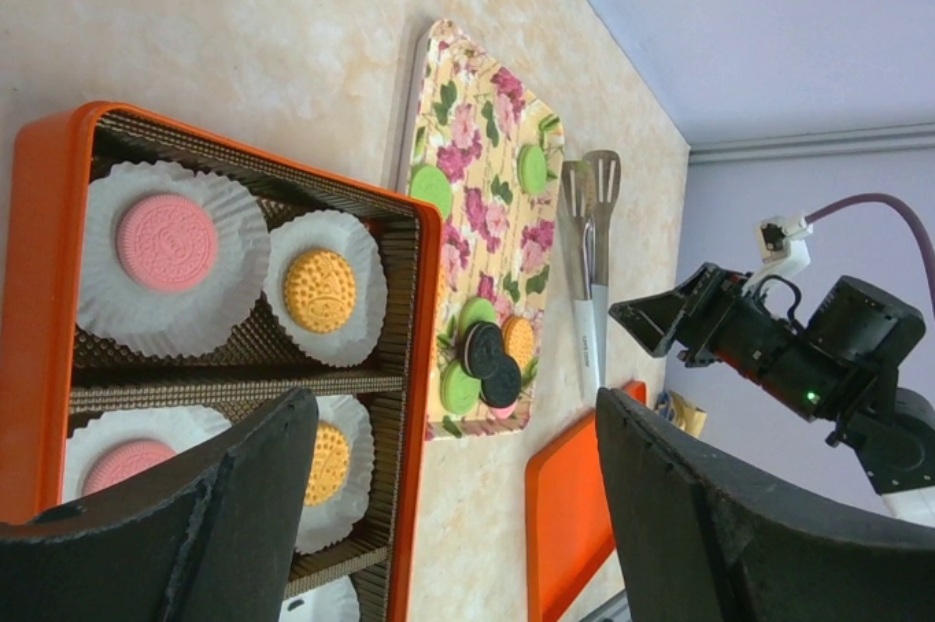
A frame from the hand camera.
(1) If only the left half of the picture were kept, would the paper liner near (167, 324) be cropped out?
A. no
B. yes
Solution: A
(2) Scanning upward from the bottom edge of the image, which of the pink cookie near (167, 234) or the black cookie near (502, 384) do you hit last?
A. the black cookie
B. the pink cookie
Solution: B
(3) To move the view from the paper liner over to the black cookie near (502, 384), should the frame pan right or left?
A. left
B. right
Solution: B
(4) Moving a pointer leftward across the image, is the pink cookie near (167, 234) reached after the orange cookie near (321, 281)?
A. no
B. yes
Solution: B
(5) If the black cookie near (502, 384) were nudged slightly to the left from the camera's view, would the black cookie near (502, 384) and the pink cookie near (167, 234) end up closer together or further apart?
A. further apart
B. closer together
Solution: B
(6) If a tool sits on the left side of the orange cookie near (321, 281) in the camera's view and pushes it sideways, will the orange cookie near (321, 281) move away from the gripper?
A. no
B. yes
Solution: A
